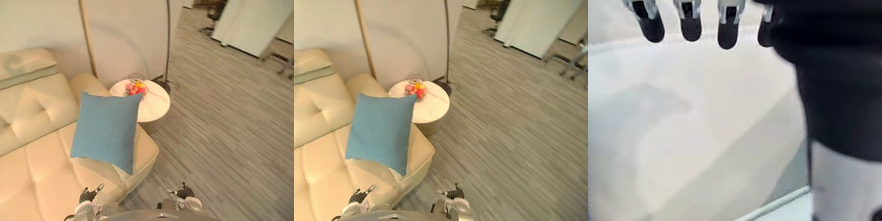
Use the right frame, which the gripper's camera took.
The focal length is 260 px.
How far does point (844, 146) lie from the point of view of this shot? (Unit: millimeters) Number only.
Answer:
60
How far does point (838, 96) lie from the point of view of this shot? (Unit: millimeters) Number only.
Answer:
55
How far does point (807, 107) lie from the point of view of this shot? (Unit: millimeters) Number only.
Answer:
64
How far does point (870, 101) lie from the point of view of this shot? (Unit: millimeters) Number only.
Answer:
52
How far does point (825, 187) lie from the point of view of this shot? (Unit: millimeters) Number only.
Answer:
70
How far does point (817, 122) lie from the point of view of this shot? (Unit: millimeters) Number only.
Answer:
63
